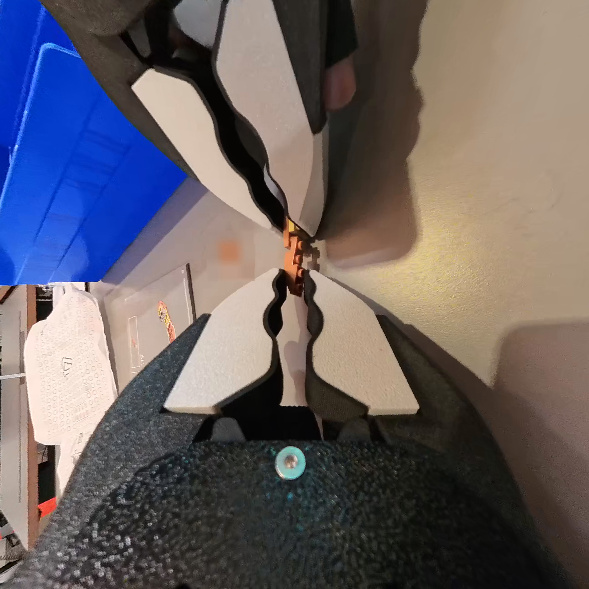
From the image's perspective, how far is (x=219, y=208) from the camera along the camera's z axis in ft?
0.66

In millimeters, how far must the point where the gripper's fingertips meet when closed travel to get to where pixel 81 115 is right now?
158

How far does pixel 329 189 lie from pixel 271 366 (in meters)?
0.11

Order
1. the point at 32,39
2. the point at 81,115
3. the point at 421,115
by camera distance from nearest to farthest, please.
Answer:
the point at 421,115
the point at 81,115
the point at 32,39

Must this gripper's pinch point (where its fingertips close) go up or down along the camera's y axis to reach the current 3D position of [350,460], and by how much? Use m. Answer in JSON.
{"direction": "down", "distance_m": 0.045}

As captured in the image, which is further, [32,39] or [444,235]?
[32,39]

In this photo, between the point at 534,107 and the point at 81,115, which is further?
the point at 81,115

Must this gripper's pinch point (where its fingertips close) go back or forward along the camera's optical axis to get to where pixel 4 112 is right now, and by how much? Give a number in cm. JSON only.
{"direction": "forward", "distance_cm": 14.8}

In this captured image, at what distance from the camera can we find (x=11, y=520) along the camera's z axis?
1.24m

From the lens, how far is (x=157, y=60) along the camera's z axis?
0.09 m

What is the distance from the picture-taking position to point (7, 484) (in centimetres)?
133.6

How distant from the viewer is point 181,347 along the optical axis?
0.08 m

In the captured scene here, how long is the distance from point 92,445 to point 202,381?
0.084 feet

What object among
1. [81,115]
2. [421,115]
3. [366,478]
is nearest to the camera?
[366,478]

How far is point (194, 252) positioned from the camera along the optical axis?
218 mm

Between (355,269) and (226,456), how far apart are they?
106 millimetres

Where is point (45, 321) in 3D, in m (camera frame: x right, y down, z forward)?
(-0.377, 0.042, 0.374)

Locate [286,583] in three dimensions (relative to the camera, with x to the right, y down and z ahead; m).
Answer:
(-0.001, 0.042, 0.036)

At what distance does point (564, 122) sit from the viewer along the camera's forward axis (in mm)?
90

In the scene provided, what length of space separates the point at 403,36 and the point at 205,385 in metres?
0.18

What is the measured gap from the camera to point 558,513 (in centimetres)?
8.7

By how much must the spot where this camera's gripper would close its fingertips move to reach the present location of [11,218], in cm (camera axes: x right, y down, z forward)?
(-22.1, -4.8, 5.2)

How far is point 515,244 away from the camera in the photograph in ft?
0.32

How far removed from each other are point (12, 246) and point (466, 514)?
34.4 centimetres

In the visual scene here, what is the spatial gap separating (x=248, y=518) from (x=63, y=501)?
3.6 cm

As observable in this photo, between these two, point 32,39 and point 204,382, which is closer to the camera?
point 204,382

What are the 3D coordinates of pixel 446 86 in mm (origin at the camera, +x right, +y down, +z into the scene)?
(69, -94, 112)
